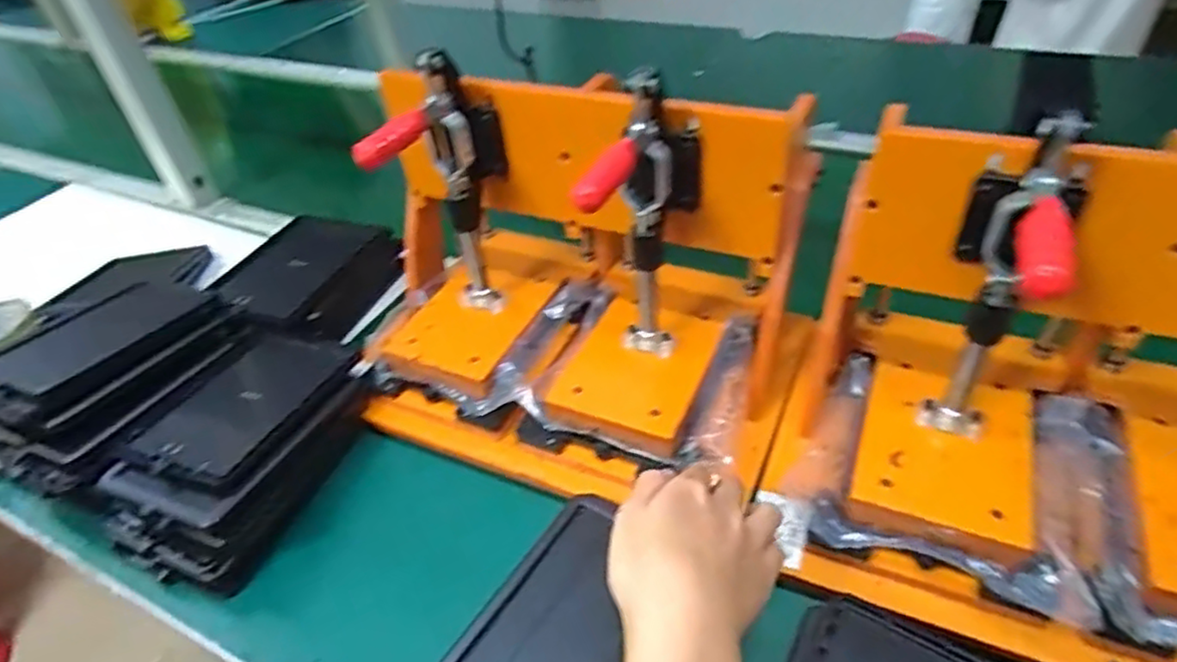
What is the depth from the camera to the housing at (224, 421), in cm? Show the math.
Edge pixels: (96, 488), (353, 352)
Real size parallel to the image plane ≈ 23.5 cm
Size in the image = sqrt((353 - 96)^2 + (488 - 352)^2) = 291 px
Focal length ≈ 680 px
Depth = focal length * real size / size in the image = 680 * 23.5 / 291 = 54.9 cm
